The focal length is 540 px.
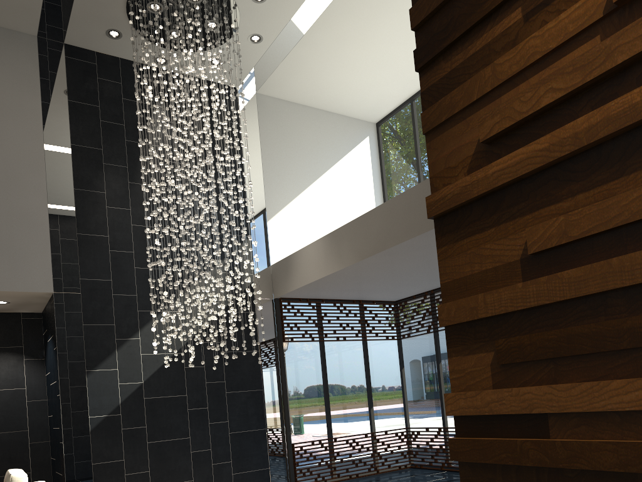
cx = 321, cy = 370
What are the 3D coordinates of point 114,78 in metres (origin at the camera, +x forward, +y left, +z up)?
(7.00, 2.67, 3.79)

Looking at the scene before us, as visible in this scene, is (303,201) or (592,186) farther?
(303,201)

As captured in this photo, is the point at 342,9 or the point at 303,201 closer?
the point at 342,9

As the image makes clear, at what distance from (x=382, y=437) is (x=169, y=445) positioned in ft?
11.4

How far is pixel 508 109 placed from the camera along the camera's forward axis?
38.0 inches

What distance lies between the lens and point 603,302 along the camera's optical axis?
0.86 metres

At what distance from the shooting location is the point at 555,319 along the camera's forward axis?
0.93m

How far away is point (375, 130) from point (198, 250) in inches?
189

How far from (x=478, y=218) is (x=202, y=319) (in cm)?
658

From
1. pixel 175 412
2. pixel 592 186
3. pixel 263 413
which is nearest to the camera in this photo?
pixel 592 186

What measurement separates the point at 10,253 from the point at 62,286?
25.0 inches

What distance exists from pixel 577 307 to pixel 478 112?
1.45 feet

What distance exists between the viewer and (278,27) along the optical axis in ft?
22.2

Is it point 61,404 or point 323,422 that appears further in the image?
point 323,422

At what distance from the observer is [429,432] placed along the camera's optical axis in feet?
28.1

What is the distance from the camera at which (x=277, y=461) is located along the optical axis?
775cm

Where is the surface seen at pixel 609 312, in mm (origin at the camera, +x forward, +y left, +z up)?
(854, -456, 92)

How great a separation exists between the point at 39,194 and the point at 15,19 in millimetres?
1981

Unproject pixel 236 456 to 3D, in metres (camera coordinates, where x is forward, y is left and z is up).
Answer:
(7.42, 1.17, -1.17)

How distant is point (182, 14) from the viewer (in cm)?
638

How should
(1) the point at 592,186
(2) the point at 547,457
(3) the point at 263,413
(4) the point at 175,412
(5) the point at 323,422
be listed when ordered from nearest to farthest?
(1) the point at 592,186
(2) the point at 547,457
(4) the point at 175,412
(3) the point at 263,413
(5) the point at 323,422

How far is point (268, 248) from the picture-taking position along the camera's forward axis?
26.2ft

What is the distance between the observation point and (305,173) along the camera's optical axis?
8.48 m
